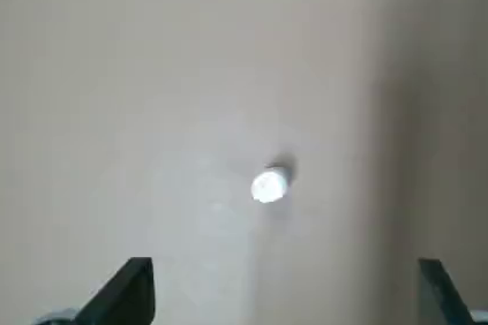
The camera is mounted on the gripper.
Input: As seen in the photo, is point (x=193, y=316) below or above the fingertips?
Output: below
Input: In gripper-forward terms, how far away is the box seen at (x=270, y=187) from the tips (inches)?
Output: 13.2 in
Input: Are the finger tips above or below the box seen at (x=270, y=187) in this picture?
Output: below
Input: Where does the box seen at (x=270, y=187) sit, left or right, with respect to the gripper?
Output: left
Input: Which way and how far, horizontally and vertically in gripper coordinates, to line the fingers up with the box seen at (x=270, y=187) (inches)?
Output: left: 1.7 in and down: 2.6 in
